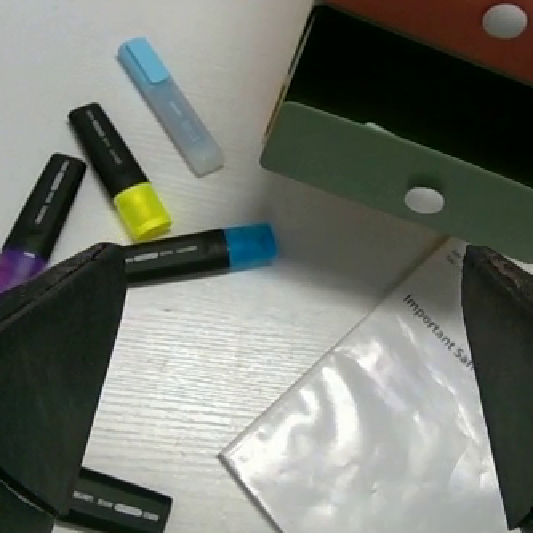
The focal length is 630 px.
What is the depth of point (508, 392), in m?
0.112
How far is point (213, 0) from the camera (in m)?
0.519
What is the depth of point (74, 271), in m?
0.122
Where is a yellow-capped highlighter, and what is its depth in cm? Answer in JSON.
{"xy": [141, 210], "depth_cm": 40.0}
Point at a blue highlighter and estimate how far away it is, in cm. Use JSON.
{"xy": [194, 143], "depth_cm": 44.0}
